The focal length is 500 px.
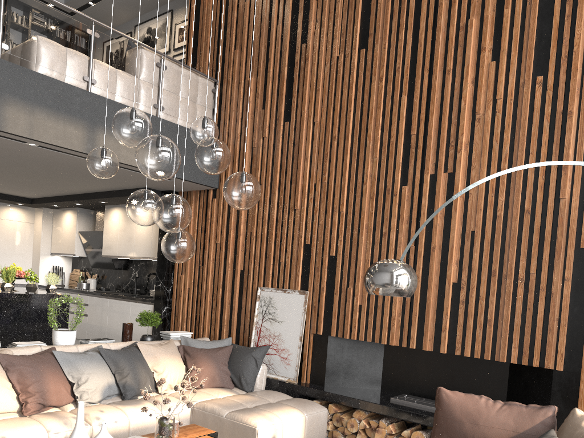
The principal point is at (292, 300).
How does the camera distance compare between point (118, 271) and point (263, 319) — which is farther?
point (118, 271)

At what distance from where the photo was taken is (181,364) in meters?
5.11

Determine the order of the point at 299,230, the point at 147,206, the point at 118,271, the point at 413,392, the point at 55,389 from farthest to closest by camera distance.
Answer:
the point at 118,271, the point at 299,230, the point at 413,392, the point at 55,389, the point at 147,206

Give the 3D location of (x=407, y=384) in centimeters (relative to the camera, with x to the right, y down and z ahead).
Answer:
(119, 87, 516)

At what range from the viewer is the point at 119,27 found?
8638 millimetres

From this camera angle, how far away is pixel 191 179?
19.6ft

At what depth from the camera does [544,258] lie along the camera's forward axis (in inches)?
156

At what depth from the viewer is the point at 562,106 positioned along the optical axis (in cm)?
390

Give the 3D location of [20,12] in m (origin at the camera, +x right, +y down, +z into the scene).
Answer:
(-2.40, -2.55, 4.42)

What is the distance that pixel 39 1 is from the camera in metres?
8.05

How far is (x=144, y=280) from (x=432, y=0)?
5.60 meters

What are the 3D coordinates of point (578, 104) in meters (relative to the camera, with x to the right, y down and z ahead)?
(2.21, -1.51, 3.84)

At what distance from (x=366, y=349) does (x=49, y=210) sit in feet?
22.2

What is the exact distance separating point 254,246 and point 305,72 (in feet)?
6.54

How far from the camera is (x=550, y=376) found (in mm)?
3967

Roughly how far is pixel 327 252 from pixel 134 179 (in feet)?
8.65

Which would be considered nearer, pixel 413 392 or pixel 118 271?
pixel 413 392

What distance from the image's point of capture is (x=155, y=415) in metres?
4.24

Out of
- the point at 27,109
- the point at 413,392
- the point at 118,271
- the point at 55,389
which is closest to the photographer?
the point at 55,389

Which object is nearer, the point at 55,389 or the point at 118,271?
the point at 55,389

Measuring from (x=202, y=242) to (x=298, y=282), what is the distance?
1.67 meters

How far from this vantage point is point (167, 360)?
194 inches

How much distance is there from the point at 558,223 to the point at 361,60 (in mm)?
2559
